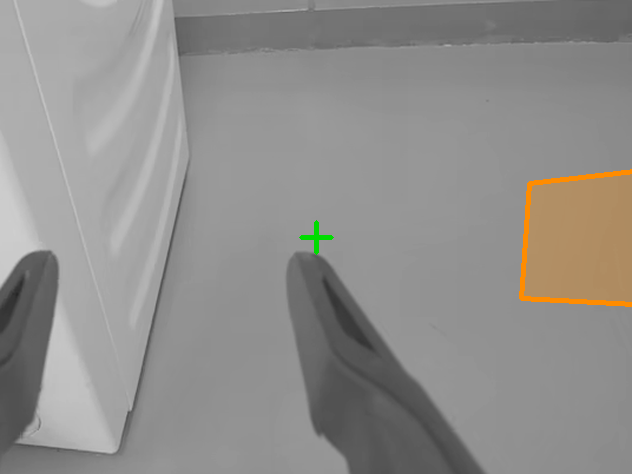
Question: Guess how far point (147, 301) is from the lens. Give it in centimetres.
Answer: approx. 52.6 centimeters

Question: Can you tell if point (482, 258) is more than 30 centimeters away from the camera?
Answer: yes

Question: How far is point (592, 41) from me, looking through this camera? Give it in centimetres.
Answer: approx. 99.1 centimeters

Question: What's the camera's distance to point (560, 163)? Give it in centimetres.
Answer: approx. 77.0 centimeters

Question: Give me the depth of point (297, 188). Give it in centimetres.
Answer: approx. 72.3 centimeters

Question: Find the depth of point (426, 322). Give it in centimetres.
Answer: approx. 59.2 centimeters

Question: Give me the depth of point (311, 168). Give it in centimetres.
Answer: approx. 75.1 centimeters

